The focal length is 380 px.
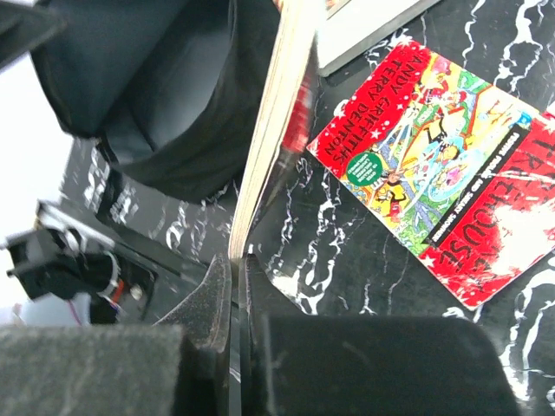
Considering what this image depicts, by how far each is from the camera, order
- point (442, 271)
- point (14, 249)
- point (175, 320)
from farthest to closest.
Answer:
point (14, 249), point (442, 271), point (175, 320)

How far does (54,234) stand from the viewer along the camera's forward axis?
0.477m

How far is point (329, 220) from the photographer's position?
0.374 metres

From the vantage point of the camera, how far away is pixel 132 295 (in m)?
0.523

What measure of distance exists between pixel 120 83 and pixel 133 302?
0.973ft

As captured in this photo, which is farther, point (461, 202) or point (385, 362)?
point (461, 202)

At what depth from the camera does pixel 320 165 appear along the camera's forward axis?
390mm

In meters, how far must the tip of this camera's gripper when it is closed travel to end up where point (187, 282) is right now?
0.345

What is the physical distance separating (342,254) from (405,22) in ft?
0.733

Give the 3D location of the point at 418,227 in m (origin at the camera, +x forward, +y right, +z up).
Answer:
(0.306, 0.110, -0.015)

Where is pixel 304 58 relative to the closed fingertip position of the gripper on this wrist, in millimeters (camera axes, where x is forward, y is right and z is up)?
(-49, 29, 58)

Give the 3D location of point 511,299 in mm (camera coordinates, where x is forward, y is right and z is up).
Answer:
(284, 167, -66)

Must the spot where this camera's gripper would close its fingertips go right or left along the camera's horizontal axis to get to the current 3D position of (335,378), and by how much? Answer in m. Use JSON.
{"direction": "right", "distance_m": 0.027}

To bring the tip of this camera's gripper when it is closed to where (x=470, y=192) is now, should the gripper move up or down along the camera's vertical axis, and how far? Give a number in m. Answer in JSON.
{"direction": "up", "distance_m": 0.030}

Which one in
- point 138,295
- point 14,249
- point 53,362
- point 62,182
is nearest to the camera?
point 53,362

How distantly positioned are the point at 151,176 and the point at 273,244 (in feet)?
0.497

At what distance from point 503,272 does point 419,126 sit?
0.128 meters

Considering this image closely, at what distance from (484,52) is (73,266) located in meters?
0.501

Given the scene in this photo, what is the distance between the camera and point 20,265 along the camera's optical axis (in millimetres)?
430

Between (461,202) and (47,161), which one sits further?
(47,161)

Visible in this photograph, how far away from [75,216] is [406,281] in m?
0.587

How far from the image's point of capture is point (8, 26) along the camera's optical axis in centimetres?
29.0

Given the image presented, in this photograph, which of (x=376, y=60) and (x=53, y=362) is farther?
(x=376, y=60)

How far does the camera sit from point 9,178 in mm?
678

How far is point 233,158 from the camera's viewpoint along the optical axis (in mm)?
412

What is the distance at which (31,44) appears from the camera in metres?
0.304

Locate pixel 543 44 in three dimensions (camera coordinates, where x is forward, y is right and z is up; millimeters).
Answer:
(300, 198, 123)
